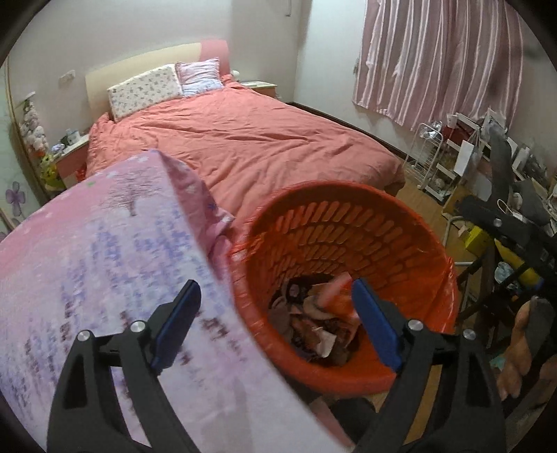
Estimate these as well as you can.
In the comparison between the pink-clothed table at (104,265) and the red basket at (400,251), the closer to the camera is the pink-clothed table.
In the comparison between the point at (127,224) and the point at (291,336), the closer to the camera is the point at (127,224).
In the comparison between the point at (398,92) and the point at (261,119), the closer to the camera is the point at (261,119).
In the comparison between the point at (318,87) and the point at (227,67), the closer to the camera is the point at (227,67).
